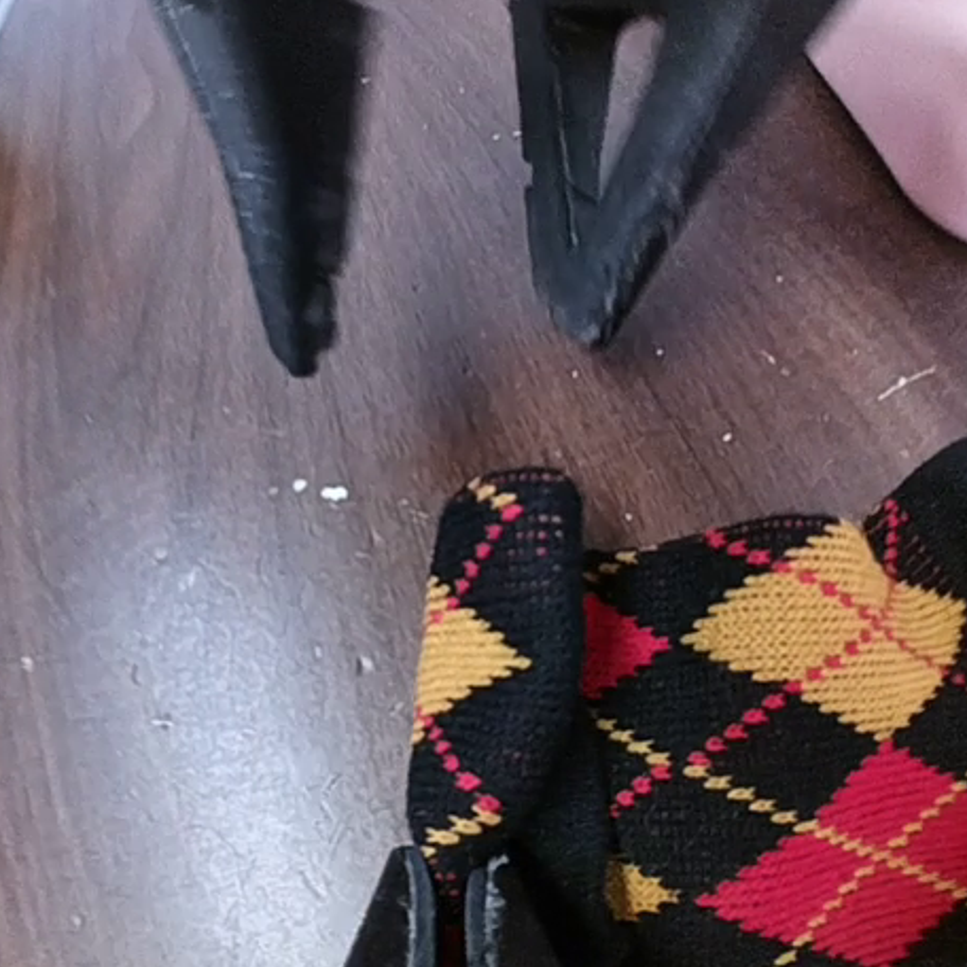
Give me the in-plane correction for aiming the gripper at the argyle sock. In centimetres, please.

4.4 centimetres to the right / 1.9 centimetres up.

